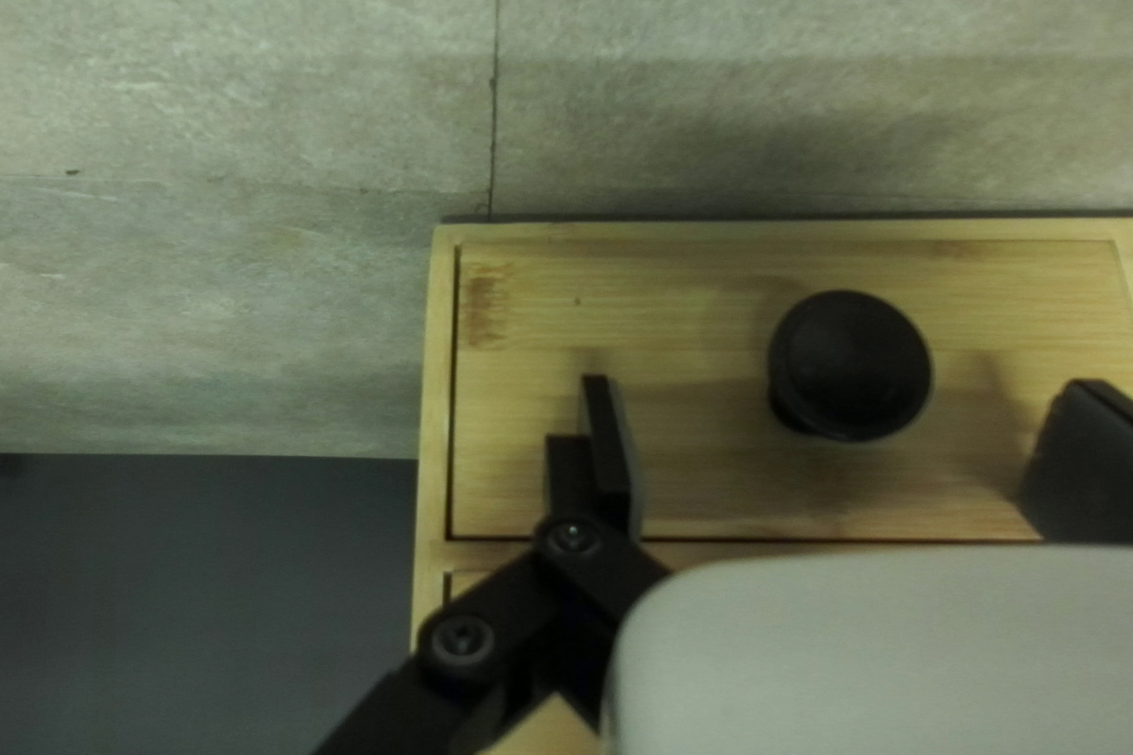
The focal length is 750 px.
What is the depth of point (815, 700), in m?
0.067
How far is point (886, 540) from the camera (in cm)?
15.9
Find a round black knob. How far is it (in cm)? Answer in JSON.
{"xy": [851, 364], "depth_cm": 15.4}
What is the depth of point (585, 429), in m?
0.134
